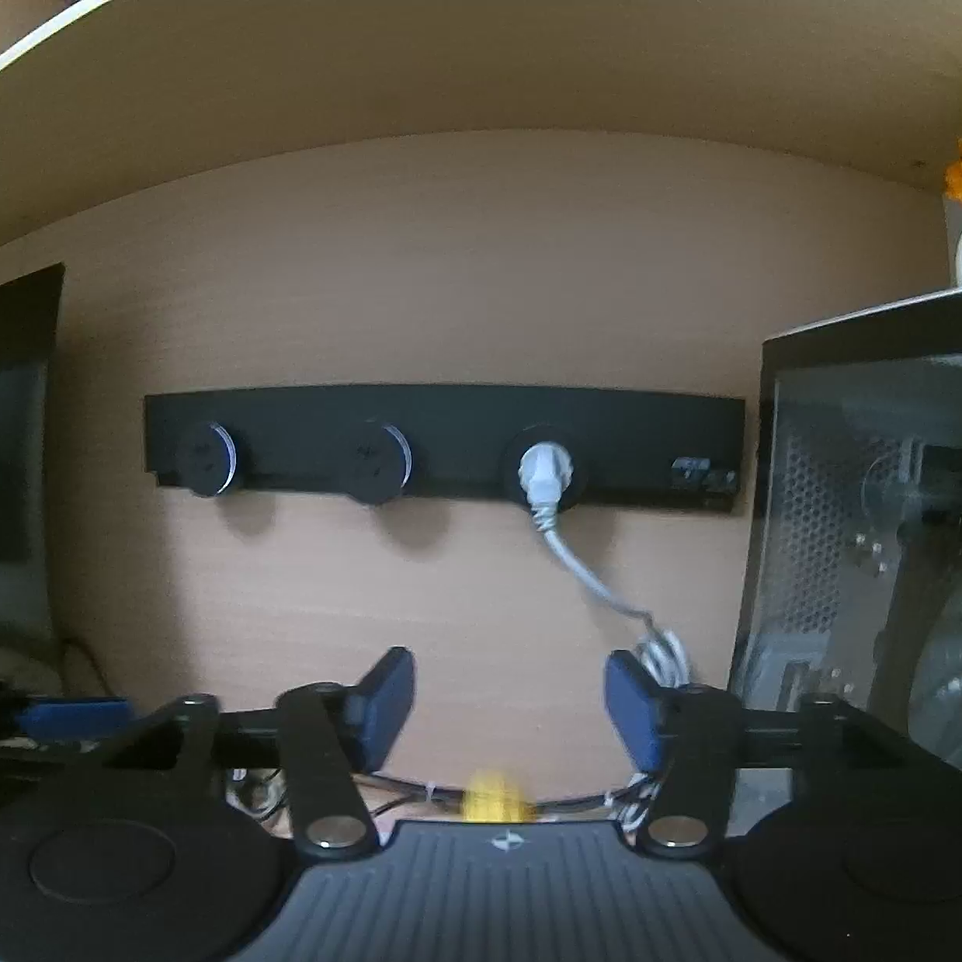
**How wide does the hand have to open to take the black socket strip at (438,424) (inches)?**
3.3 in

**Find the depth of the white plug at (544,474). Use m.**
0.354 m

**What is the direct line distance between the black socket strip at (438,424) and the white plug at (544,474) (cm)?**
9.5 cm

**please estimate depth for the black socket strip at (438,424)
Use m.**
0.402 m

